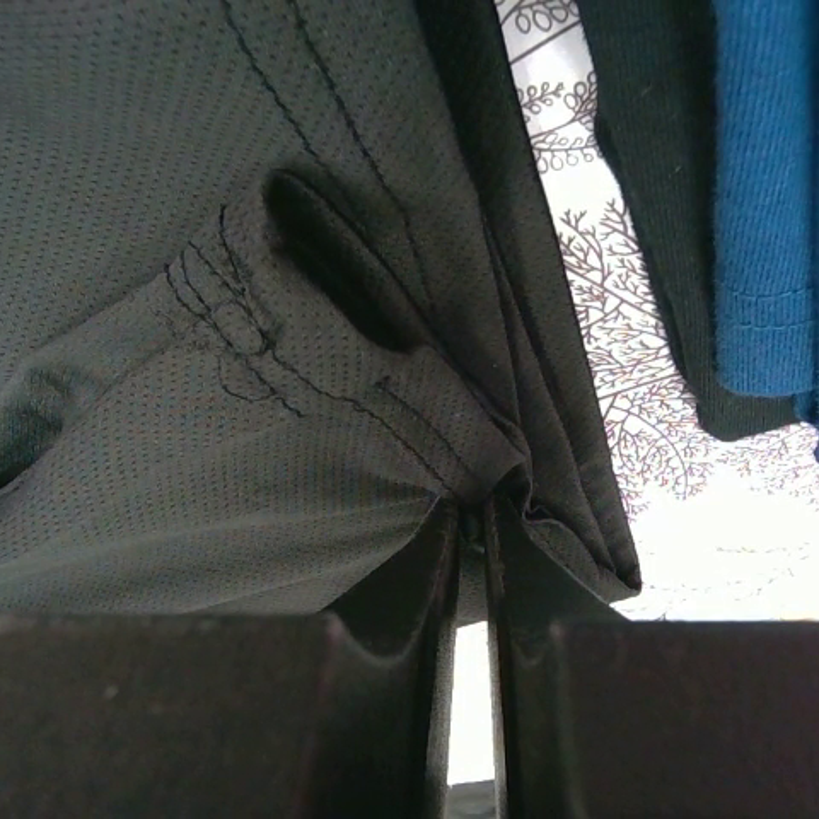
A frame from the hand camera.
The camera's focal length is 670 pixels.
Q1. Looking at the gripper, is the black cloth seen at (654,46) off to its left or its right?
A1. right

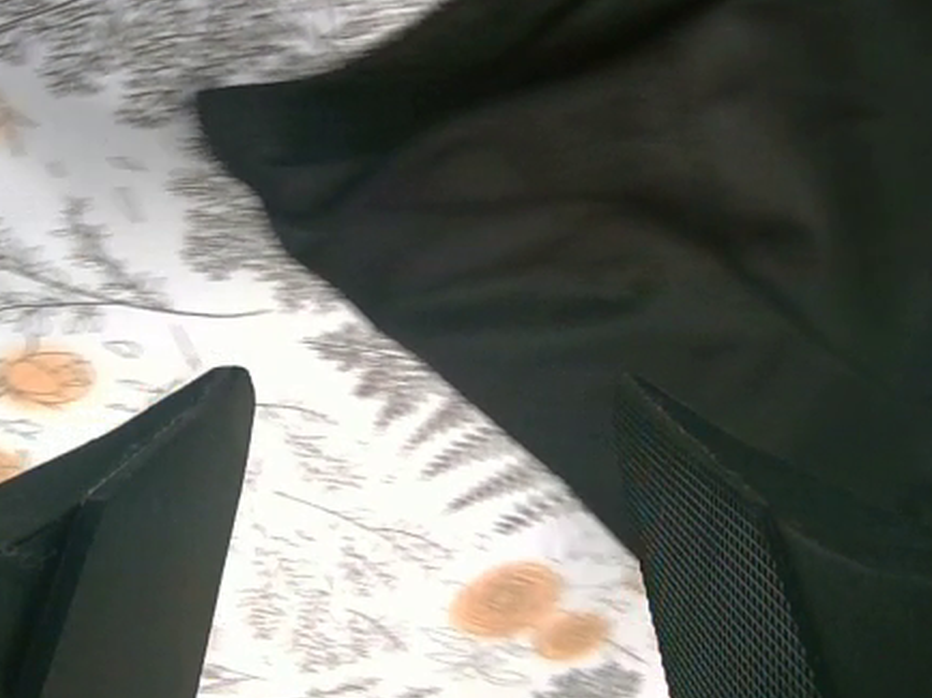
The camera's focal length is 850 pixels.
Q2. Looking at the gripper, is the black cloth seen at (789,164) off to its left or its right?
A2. right

